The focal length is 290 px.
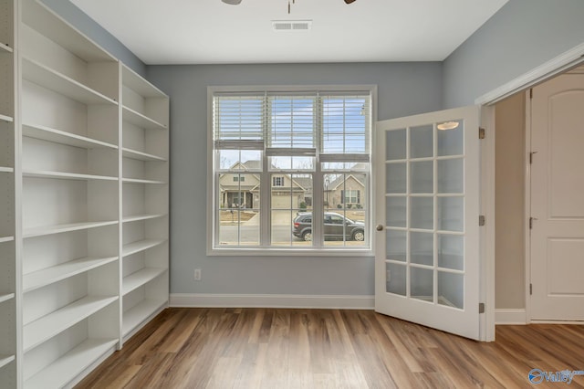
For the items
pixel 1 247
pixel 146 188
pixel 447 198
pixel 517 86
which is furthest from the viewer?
pixel 146 188

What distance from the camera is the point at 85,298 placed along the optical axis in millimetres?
2361

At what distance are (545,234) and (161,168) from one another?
13.0 ft

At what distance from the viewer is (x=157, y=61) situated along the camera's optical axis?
3268 millimetres

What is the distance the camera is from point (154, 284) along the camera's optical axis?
327 cm

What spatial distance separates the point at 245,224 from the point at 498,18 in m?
2.99

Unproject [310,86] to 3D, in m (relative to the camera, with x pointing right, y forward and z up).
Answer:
(0.21, 3.29, 1.21)

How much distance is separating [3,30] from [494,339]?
13.1 ft

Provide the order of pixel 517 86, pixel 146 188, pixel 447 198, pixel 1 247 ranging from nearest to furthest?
pixel 1 247, pixel 517 86, pixel 447 198, pixel 146 188

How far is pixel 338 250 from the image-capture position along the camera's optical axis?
3.30 m

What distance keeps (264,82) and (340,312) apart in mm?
2678

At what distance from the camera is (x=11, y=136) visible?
150 centimetres

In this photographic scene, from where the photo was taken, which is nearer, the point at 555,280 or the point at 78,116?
the point at 78,116

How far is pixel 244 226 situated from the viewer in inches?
133

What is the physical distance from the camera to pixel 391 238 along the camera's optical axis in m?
3.07

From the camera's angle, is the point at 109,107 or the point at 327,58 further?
the point at 327,58

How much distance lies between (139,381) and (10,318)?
36.2 inches

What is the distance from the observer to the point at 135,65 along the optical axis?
10.3 ft

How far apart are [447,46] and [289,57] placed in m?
1.60

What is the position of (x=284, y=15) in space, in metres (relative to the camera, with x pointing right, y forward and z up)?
(-0.06, 2.46, 1.49)

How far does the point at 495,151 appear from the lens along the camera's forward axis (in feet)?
8.91

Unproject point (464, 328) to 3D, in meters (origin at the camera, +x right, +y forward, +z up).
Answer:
(1.53, 2.62, -1.19)
